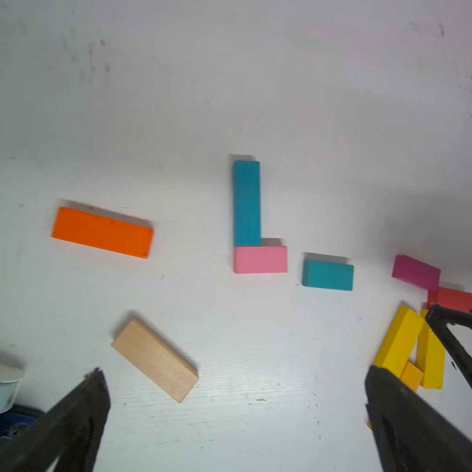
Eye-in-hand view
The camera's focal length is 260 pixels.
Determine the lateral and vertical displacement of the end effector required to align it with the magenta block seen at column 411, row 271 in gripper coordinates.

right 218 mm, down 105 mm

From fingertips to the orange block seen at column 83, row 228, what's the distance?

230 mm

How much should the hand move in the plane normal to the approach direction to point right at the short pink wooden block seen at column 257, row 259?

right 17 mm, down 68 mm

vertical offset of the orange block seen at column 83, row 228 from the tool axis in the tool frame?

down 25 mm

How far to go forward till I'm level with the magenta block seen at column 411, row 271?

218 mm

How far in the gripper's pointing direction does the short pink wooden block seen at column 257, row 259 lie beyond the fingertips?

185 mm

